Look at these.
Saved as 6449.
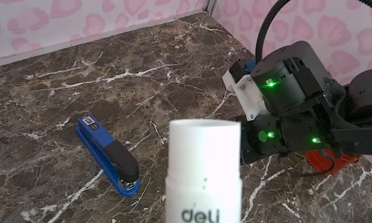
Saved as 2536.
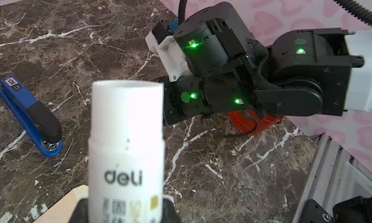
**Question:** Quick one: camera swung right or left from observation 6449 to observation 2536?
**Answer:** right

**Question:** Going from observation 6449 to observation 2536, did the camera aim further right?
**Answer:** yes

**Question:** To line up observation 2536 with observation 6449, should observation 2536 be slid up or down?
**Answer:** down

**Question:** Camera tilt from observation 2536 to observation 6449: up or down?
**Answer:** up

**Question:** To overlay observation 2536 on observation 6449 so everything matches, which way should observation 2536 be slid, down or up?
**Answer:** down

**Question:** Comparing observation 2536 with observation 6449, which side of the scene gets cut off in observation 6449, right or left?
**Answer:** right

